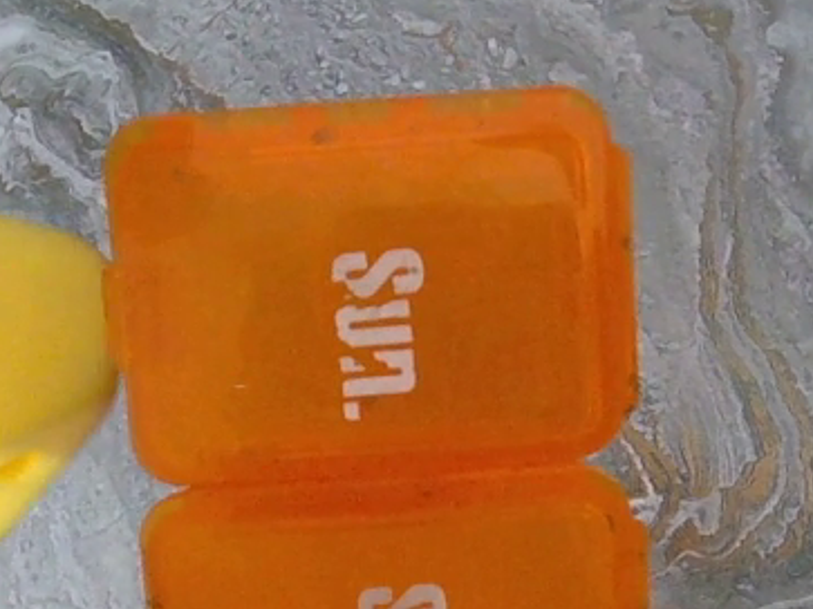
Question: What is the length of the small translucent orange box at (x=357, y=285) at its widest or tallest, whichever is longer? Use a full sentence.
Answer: The longest measurement of the small translucent orange box at (x=357, y=285) is around 0.040 meters.

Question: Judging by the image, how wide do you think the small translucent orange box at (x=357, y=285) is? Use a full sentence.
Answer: Measured across, the small translucent orange box at (x=357, y=285) comes to 0.028 meters.

